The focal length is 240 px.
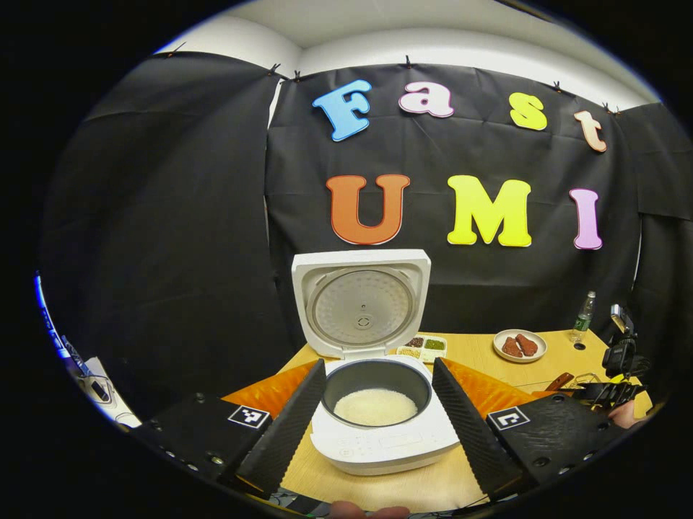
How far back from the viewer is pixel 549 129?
0.504 meters

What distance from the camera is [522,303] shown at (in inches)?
27.28

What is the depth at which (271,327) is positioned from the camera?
3.015 feet

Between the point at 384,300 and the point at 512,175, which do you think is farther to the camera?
the point at 512,175

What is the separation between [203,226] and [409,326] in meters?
0.709

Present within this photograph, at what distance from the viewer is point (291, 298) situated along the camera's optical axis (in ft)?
3.181

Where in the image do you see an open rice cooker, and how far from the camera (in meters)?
(372, 389), 0.426 meters

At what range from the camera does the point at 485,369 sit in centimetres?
48.7

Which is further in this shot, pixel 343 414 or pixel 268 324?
pixel 268 324

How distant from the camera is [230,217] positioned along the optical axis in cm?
75.0

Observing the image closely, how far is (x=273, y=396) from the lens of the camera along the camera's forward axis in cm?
9.6

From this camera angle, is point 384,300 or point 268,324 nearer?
point 384,300

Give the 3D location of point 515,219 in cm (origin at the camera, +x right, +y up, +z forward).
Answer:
(61.5, 17.6, 67.6)

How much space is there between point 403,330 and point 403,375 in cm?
10.7

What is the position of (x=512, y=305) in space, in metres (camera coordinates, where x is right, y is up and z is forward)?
(0.640, -0.206, 0.711)

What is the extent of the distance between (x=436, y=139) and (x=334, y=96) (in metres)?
0.498

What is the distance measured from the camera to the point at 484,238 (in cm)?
73.6

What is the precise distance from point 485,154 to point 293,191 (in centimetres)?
76.6
